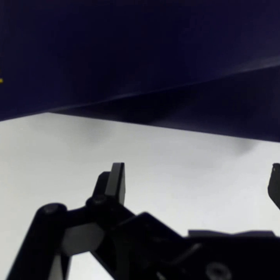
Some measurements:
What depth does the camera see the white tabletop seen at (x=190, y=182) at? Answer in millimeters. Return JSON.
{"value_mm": 189}
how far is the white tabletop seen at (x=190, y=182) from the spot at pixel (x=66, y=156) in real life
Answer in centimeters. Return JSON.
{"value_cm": 9.1}
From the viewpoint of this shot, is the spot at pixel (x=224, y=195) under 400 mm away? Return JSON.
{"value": true}
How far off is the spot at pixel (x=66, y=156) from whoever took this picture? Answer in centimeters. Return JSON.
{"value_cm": 19.2}
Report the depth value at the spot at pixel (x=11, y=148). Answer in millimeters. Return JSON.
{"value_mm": 195}
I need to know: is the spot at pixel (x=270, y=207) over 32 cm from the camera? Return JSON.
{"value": false}
